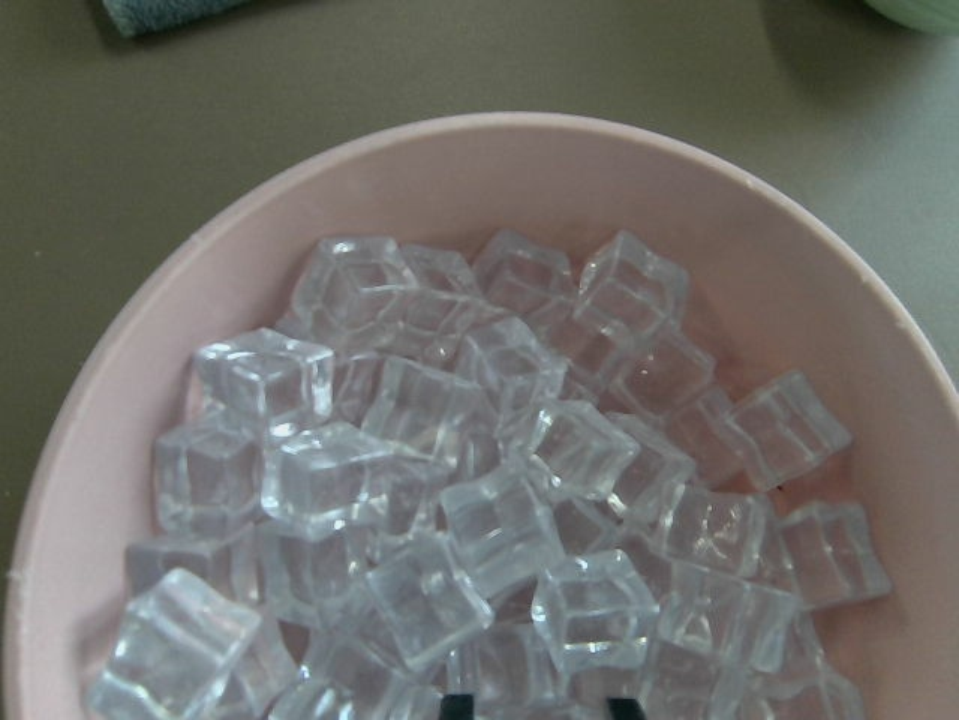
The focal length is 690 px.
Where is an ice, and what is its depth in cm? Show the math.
Pixel: (495, 510)
Edges: (481, 477), (526, 582)
Span in the image = √((526 − 481)² + (582 − 477)²) = 114 px
True span ≈ 2.8 cm
Distance = focal length × true span ÷ span in the image = 690 × 2.8 ÷ 114 = 16.9 cm
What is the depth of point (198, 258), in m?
0.14
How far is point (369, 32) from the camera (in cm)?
26.0
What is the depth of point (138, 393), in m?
0.15
